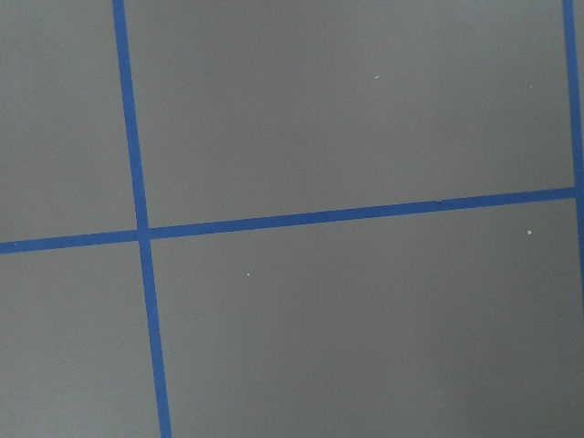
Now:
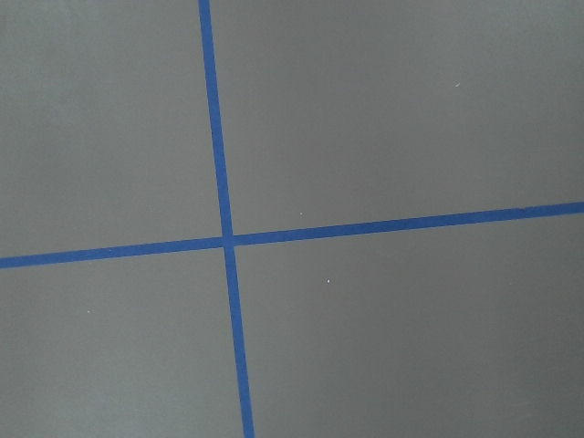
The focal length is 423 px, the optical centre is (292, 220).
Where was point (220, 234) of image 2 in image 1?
[134, 227]
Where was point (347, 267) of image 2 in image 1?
[266, 261]
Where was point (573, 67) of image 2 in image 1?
[487, 63]
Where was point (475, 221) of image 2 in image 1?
[393, 214]
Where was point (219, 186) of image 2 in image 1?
[133, 177]
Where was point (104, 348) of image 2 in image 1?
[10, 347]
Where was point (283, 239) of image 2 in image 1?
[201, 232]
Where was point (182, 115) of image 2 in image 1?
[94, 101]
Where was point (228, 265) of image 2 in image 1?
[143, 260]
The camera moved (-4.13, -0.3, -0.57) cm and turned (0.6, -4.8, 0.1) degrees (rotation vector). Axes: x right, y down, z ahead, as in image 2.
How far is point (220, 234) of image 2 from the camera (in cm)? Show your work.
Match in image 1: (134, 227)
Lens distortion: small
Without the rotation = (134, 227) rotated by (-0.6, 4.8, -0.1) degrees = (173, 231)
Shift in x = 173 - 220 = -47 px
Pixels from centre = 173 - 292 = -119 px
Depth = (focal length · move right - pixels from centre · move ahead) / shift = (423 · (-4.13) - (-119) · (-0.57)) / (-47) = (-1746.99 - 67.83) / (-47) = -1814.82 / (-47) = 38.6 cm
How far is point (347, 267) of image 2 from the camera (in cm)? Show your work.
Match in image 1: (266, 261)
Lens distortion: small
Without the rotation = (266, 261) rotated by (-0.6, 4.8, -0.1) degrees = (302, 265)
Shift in x = 302 - 347 = -45 px
Pixels from centre = 302 - 292 = 10 px
Depth = (focal length · move right - pixels from centre · move ahead) / shift = (423 · (-4.13) - 10 · (-0.57)) / (-45) = (-1746.99 - (-5.7)) / (-45) = -1741.29 / (-45) = 38.7 cm
